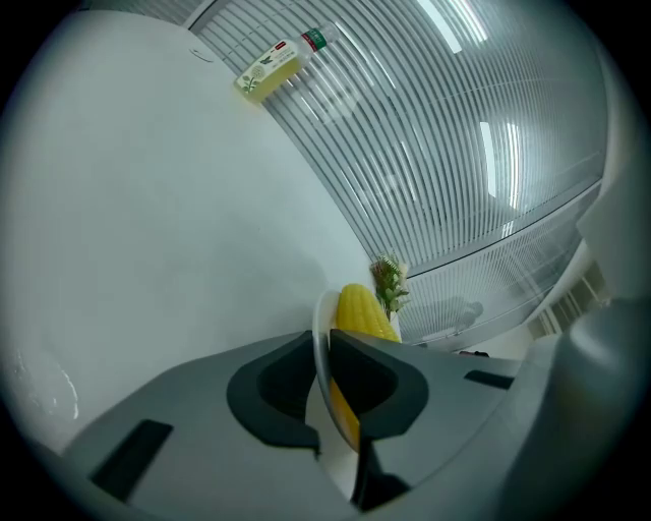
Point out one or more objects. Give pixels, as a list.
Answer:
- corn (359,311)
- bottle (277,66)

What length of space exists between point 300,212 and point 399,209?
341 millimetres

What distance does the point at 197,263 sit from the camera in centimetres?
7.8

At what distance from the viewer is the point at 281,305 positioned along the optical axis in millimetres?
126

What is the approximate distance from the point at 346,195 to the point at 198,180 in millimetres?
375

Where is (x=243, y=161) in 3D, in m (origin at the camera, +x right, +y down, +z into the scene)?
(-0.093, -0.111, 0.145)

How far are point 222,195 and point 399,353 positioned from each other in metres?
0.16

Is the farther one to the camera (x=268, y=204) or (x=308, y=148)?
(x=308, y=148)

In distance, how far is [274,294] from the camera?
4.89 inches

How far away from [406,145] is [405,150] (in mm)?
13

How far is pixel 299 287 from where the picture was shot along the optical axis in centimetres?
15.6

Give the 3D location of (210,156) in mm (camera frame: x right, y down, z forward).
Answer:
(-106, -95, 106)

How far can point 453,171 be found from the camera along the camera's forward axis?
0.32 m

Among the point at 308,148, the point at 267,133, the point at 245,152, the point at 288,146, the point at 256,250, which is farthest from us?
the point at 308,148

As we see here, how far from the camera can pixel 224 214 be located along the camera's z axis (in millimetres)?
107

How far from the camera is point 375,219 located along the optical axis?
1.496 feet

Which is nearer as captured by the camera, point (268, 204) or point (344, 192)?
point (268, 204)

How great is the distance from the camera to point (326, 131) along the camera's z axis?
0.30m
